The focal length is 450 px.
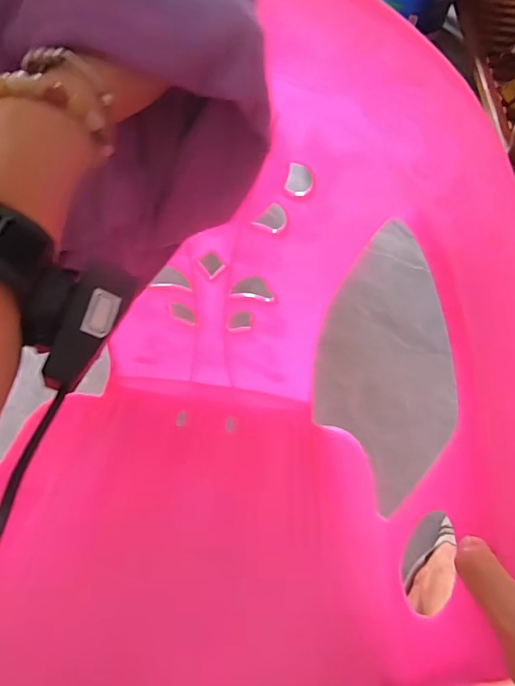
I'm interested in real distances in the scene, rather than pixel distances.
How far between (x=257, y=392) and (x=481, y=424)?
255mm

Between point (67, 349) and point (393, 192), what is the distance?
0.785 feet

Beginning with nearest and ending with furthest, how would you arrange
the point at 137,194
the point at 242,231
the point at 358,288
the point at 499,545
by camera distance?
the point at 499,545
the point at 137,194
the point at 242,231
the point at 358,288

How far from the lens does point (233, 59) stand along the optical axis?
0.810ft

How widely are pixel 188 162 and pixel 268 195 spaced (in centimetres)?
7.6

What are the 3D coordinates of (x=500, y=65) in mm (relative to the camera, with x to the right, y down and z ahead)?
(655, -747, 1161)

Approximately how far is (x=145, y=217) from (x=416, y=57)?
21.2 cm

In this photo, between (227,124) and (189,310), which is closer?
(227,124)

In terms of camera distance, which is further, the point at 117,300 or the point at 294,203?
the point at 294,203

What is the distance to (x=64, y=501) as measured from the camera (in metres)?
0.455

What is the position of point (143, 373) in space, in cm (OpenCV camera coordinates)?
(-12.4, 3.3, 49.8)

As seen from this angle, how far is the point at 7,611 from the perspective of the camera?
0.398m

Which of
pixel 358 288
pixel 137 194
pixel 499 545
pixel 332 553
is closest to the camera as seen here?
pixel 499 545

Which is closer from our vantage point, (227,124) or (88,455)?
(227,124)

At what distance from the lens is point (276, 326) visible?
424mm

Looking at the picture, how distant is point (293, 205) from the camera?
352 millimetres

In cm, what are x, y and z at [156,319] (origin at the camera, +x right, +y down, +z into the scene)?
(-9.7, -2.3, 43.9)

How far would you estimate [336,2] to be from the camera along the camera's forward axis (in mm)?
271

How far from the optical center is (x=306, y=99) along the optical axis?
1.003 ft

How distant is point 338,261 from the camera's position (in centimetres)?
35.6

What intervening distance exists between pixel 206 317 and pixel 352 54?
250 mm

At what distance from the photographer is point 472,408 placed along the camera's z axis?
294 millimetres

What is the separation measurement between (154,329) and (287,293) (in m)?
0.141
